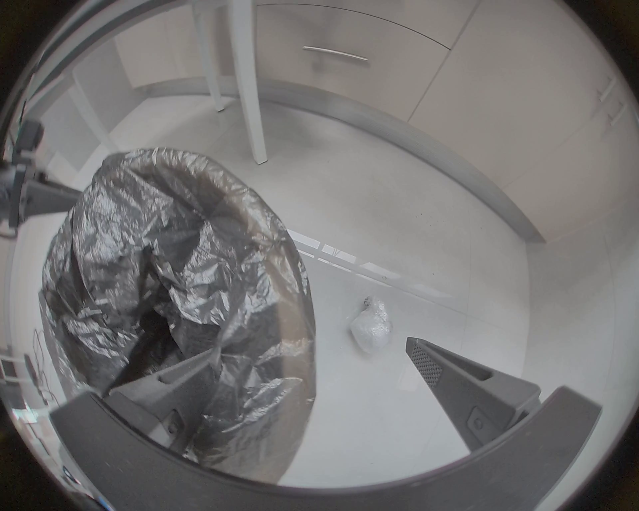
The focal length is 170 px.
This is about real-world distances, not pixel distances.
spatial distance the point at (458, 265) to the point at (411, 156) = 373 mm.
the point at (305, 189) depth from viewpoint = 376 mm.
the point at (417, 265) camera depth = 364 mm.
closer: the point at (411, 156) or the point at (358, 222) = The point at (358, 222).
